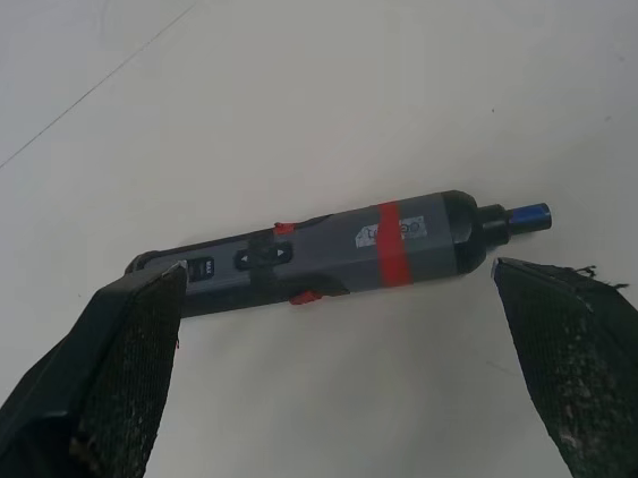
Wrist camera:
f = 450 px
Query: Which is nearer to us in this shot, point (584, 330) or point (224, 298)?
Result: point (584, 330)
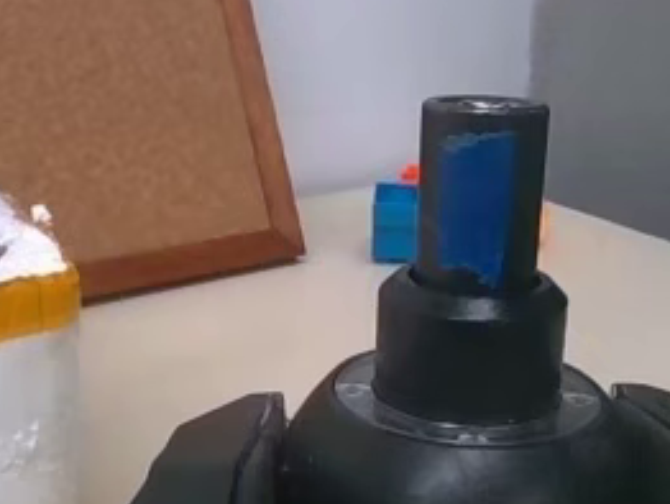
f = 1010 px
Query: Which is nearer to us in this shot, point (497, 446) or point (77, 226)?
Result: point (497, 446)
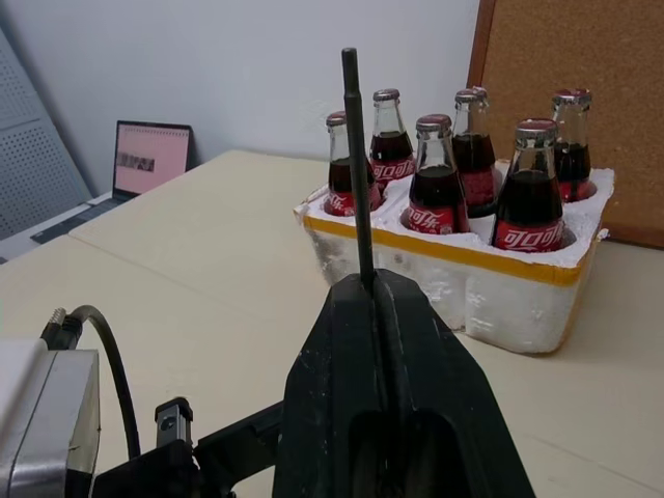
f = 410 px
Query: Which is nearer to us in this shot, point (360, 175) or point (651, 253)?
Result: point (360, 175)
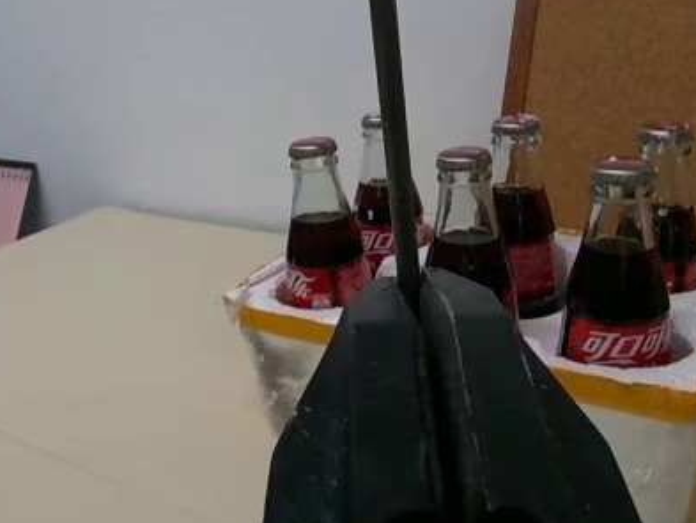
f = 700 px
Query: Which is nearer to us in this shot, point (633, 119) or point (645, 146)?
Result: point (645, 146)
